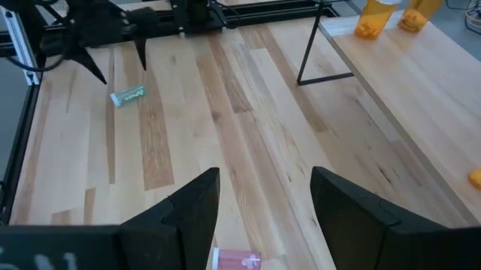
### State the distance between the gripper fingertips and the bottle at (383, 11).
0.365 meters

